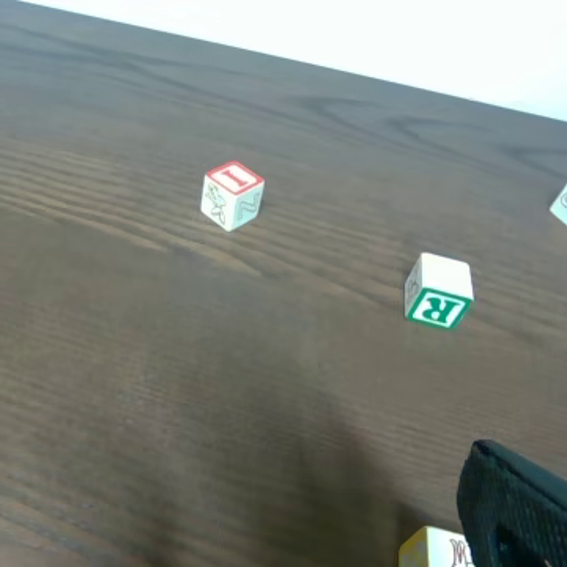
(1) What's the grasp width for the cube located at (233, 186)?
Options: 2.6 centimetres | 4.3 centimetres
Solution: 4.3 centimetres
